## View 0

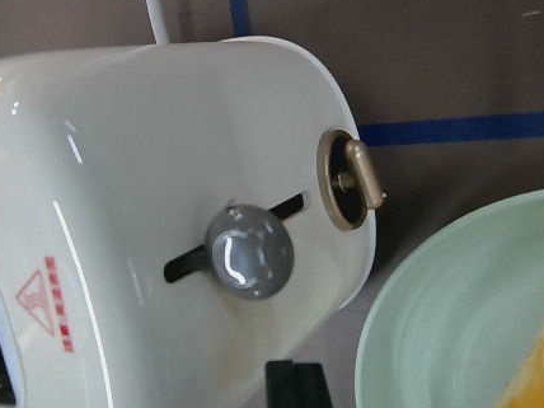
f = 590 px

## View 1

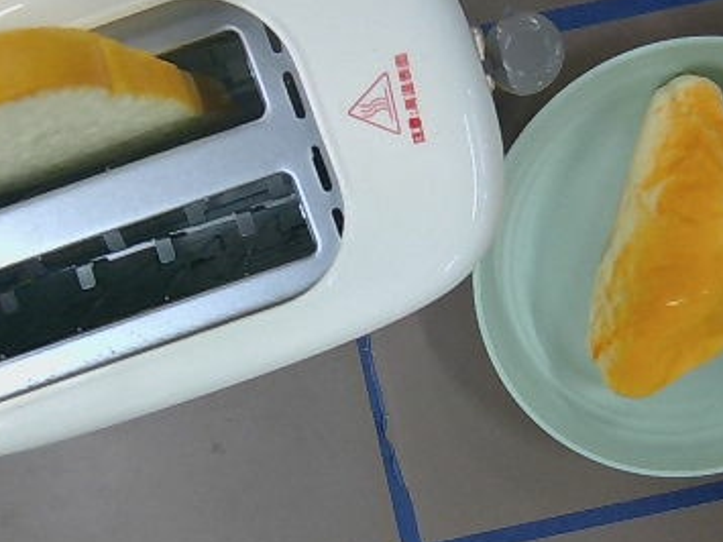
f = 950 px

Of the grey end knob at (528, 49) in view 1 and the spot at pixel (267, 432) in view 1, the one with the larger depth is the spot at pixel (267, 432) in view 1.
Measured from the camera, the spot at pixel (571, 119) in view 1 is 41.1 cm away.
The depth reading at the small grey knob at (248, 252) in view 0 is 14.3 cm.
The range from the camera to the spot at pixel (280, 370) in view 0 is 15.3 cm.
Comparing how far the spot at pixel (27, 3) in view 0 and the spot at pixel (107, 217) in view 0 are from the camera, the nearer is the spot at pixel (107, 217) in view 0.
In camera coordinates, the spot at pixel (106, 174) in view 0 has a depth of 13.7 cm.
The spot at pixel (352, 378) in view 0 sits 30.0 cm from the camera.
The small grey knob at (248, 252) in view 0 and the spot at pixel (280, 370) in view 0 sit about 3.3 cm from each other.
